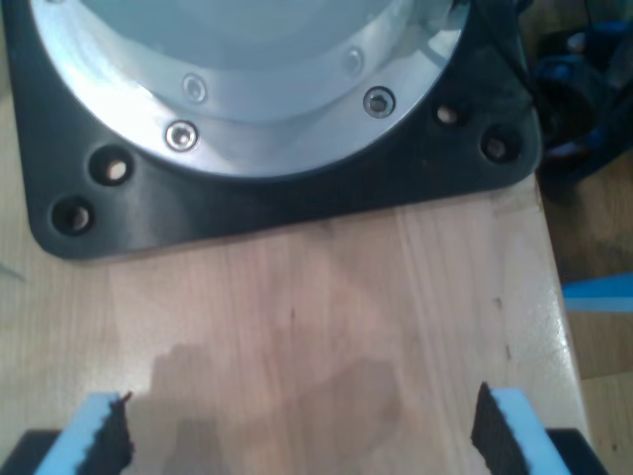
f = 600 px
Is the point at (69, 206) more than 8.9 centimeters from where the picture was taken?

yep

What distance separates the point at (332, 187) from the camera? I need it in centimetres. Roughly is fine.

16 centimeters.

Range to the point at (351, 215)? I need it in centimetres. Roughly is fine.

I'd estimate 18 centimeters.

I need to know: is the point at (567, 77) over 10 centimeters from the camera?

yep

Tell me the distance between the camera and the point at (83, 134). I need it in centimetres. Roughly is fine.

Estimated at 18 centimeters.

